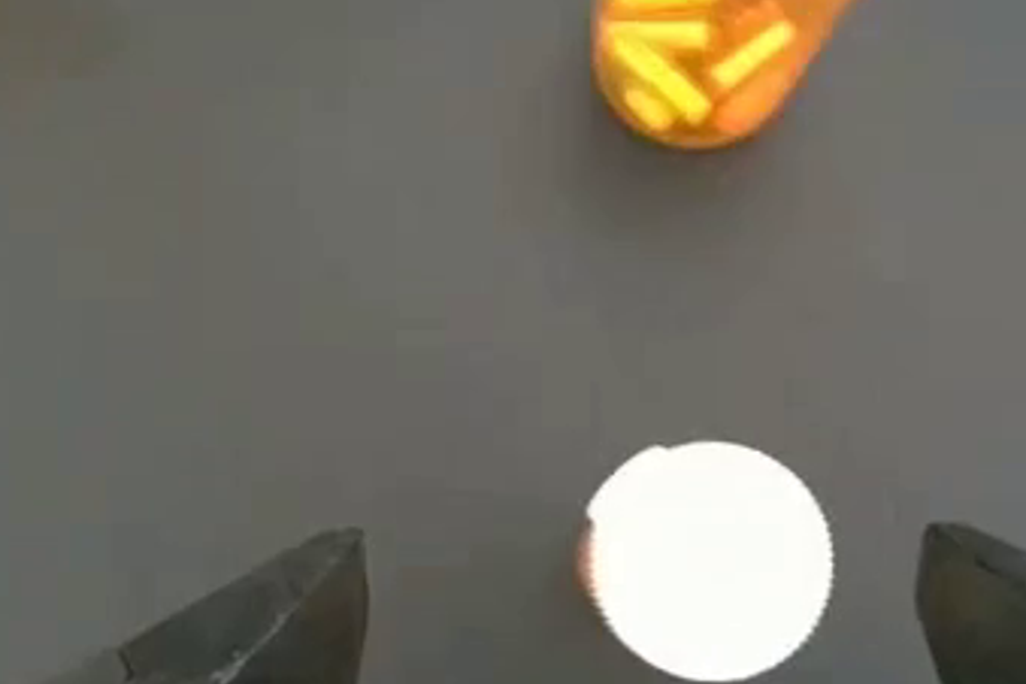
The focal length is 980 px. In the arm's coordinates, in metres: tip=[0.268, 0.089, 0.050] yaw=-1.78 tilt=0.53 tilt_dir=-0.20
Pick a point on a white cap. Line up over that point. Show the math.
White cap: pixel (706, 558)
Going straight down, the gripper lands at: (641, 560)
Offset right in the image ≈ 0.007 m
Offset up in the image ≈ 0.000 m
Image right, in the arm's axes = (cos(yaw), sin(yaw)) = (cos(-1.78), sin(-1.78)) = (-0.208, -0.978)
Image up, in the arm's axes = (-sin(yaw), cos(yaw)) = (0.978, -0.208)
Move = offset right * image right + offset up * image up = 0.007 * (-0.208, -0.978) + 0.000 * (0.978, -0.208) = (-0.001, -0.007) m
New position = tip + move = (0.268, 0.089) + (-0.001, -0.007) = (0.267, 0.082) m
Distance to move = sqrt((-0.001)^2 + (-0.007)^2) = 0.007 m
Already lined up (within 0.02 m)? 0.007 < 0.02, so yes
